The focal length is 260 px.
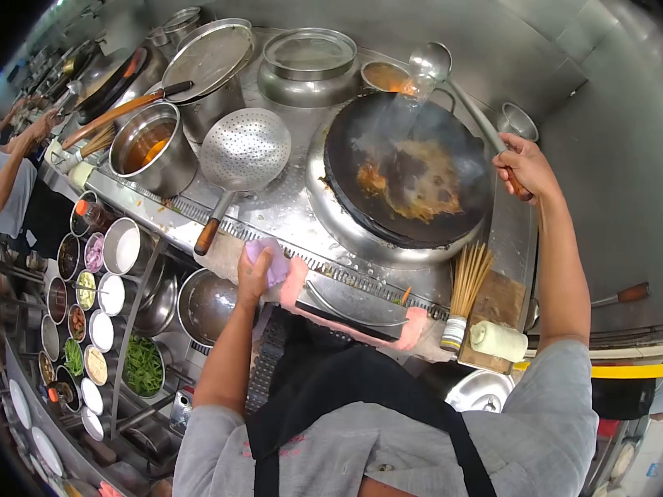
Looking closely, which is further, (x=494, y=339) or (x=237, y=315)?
(x=494, y=339)

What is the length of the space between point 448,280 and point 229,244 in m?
0.59

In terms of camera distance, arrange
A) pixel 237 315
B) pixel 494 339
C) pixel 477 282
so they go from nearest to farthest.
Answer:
pixel 237 315 → pixel 494 339 → pixel 477 282

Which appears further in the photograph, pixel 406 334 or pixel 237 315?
pixel 406 334

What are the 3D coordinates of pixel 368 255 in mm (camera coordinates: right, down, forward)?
(93, 18, 649)

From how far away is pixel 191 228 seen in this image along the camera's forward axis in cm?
58.6

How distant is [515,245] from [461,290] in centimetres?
28.0

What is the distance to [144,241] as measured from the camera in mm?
575

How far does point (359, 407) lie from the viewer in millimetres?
268

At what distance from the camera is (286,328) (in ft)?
4.27

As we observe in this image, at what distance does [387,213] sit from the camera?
0.59 meters

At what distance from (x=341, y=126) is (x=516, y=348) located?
736 mm

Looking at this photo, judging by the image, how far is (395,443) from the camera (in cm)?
18.8

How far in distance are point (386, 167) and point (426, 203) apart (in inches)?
5.63

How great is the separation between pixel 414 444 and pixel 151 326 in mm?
973

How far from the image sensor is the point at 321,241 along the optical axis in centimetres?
66.6

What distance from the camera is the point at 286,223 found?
667 mm

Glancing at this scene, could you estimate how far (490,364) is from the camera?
53.5cm

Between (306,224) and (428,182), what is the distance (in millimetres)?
355

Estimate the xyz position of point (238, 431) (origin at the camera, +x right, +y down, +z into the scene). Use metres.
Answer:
(-0.120, 0.225, 0.241)

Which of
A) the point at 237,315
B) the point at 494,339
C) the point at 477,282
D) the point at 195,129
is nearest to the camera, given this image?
the point at 237,315

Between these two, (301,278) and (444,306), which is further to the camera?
(444,306)

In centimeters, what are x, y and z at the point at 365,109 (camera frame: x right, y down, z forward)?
(8.5, -36.8, 59.8)
